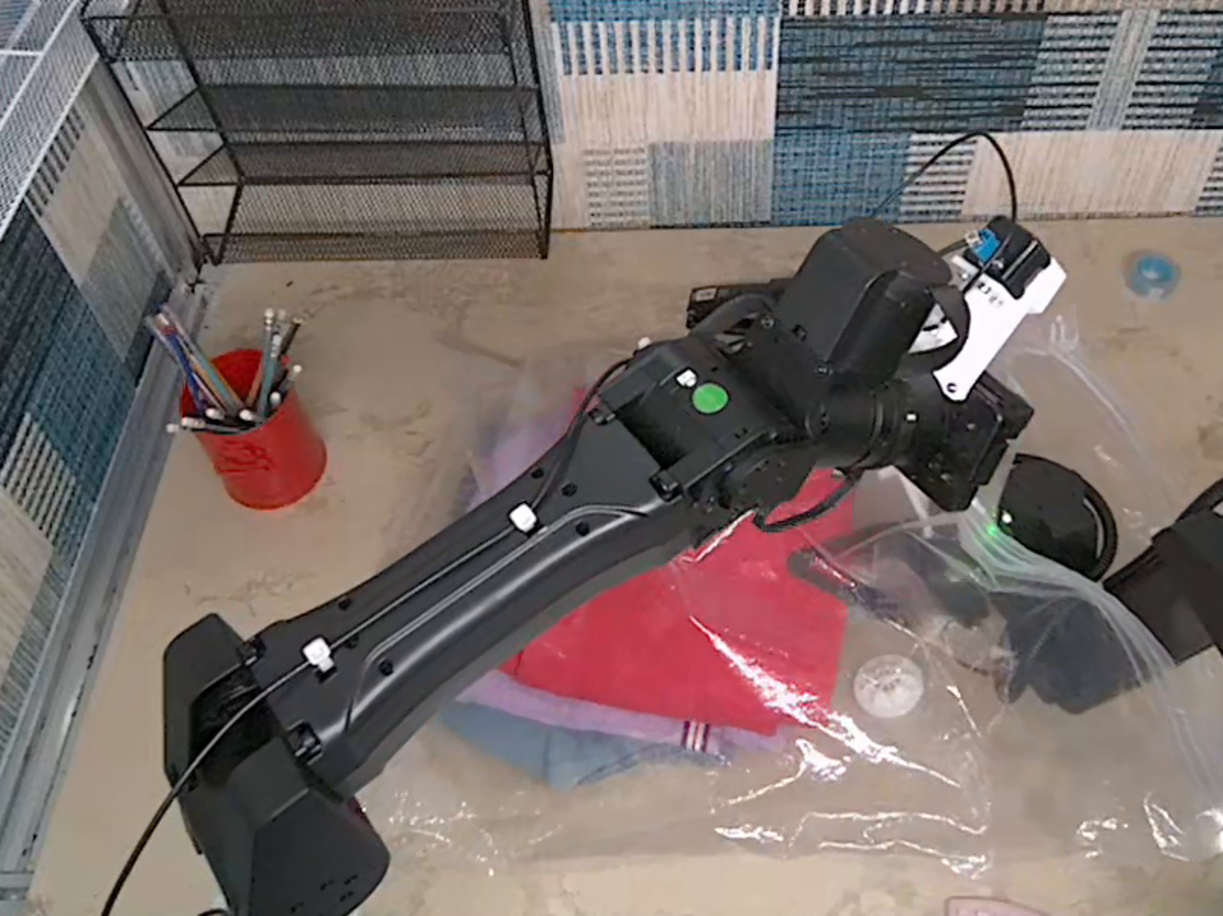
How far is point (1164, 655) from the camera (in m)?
0.670
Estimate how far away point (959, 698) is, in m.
0.795
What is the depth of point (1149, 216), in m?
1.273
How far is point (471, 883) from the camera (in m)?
0.832
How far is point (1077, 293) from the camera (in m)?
1.189
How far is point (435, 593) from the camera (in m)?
0.459
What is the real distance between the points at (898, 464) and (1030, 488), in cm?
24.8
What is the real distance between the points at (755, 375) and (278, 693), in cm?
24.0
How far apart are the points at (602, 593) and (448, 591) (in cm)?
6.5
